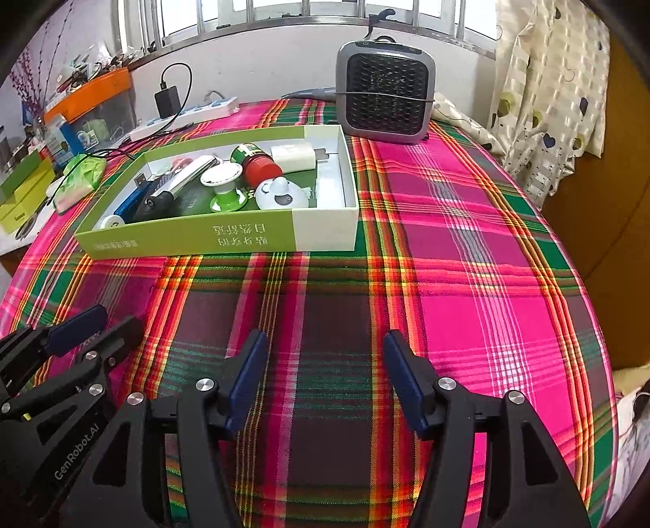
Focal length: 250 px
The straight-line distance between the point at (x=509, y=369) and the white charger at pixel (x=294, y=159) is 9.1 inches.
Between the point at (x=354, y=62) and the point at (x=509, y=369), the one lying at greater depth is the point at (x=354, y=62).
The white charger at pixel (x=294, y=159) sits 8.2 inches from the camera.
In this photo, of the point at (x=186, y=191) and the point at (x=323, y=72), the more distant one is the point at (x=323, y=72).
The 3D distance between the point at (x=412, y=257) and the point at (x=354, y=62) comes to 8.9 inches.
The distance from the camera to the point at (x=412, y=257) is 6.2 inches.
